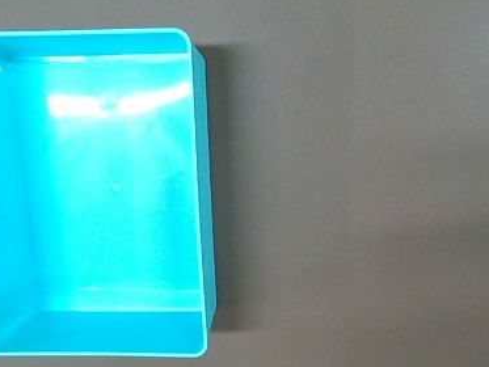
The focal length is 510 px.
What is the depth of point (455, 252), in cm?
60.0
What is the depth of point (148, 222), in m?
0.60
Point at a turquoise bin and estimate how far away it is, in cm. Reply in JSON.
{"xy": [75, 127], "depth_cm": 57.6}
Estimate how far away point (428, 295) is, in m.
0.61
